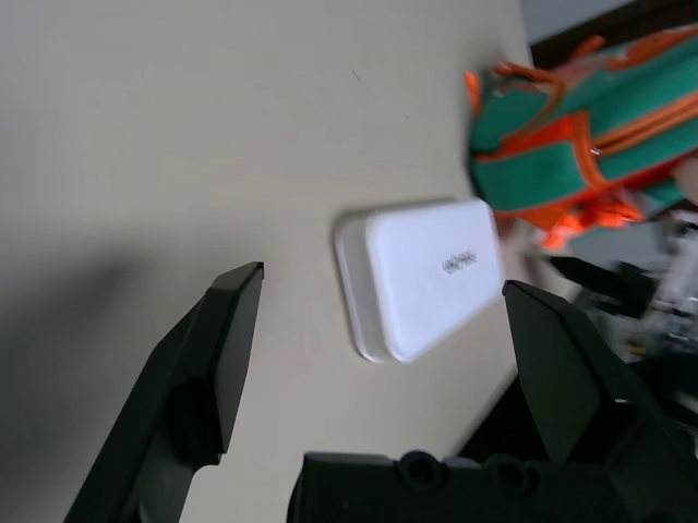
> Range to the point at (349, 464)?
It's about 2.4 inches away.
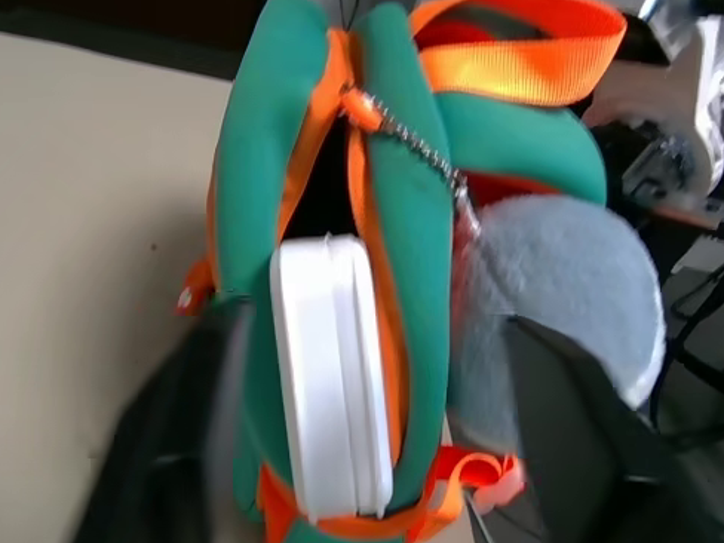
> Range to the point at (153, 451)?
It's about 3.1 inches away.
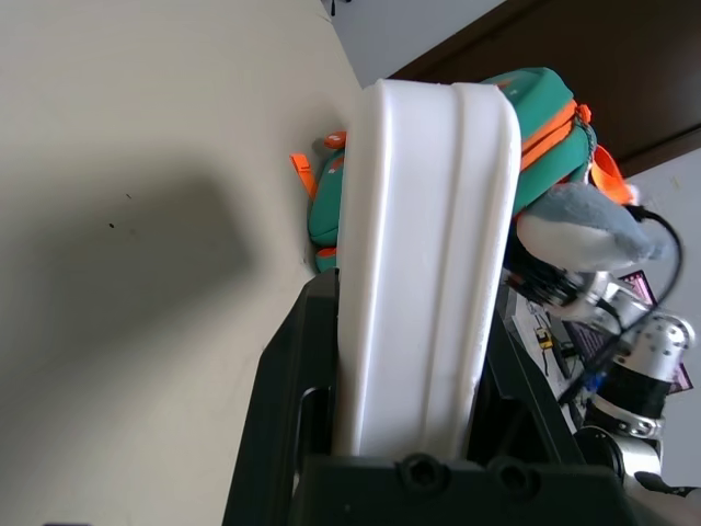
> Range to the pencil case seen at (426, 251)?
It's about 3.0 inches away.
